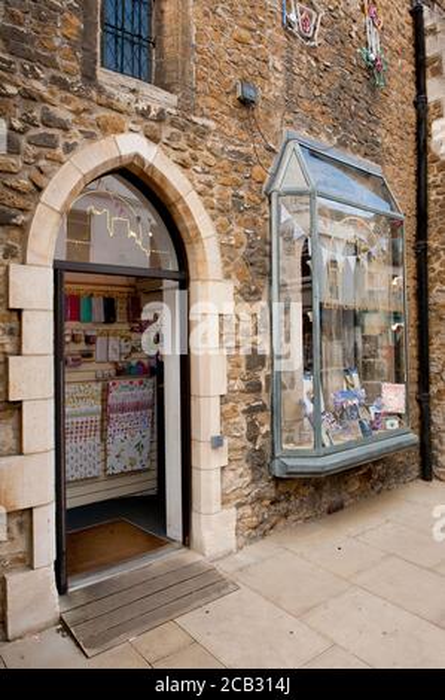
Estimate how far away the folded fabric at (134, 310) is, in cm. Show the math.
Edge pixels: (133, 294), (134, 323)
True size ≈ 33.4 cm
Apparent size = √((134 − 133)² + (323 − 294)²) = 29 px
Focal length ≈ 470 px
Distance = focal length × true size ÷ apparent size = 470 × 33.4 ÷ 29 = 541.3 cm
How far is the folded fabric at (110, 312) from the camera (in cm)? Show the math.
Edge pixels: (109, 296), (110, 323)
True size ≈ 30.1 cm
Apparent size = √((110 − 109)² + (323 − 296)²) = 27 px
Distance = focal length × true size ÷ apparent size = 470 × 30.1 ÷ 27 = 524.0 cm
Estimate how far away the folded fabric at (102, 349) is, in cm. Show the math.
Edge pixels: (101, 336), (101, 362)
True size ≈ 28.6 cm
Apparent size = 362 − 336 = 26 px
Distance = focal length × true size ÷ apparent size = 470 × 28.6 ÷ 26 = 517.0 cm
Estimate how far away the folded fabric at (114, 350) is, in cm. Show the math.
Edge pixels: (113, 336), (113, 362)
True size ≈ 28.1 cm
Apparent size = 362 − 336 = 26 px
Distance = focal length × true size ÷ apparent size = 470 × 28.1 ÷ 26 = 508.0 cm
